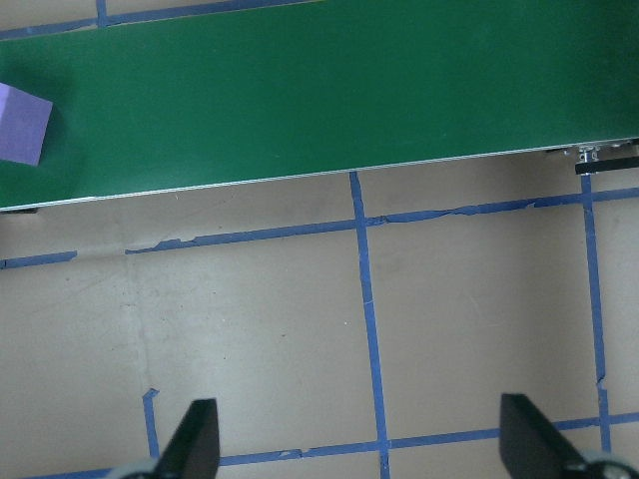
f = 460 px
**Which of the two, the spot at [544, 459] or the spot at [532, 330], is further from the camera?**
spot at [532, 330]

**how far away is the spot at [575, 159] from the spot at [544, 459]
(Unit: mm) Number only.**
444

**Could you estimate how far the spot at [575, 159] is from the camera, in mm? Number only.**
481

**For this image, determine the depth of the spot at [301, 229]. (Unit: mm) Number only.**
489

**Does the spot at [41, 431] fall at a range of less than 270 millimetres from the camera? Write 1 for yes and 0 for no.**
0

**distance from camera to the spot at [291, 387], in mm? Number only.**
497

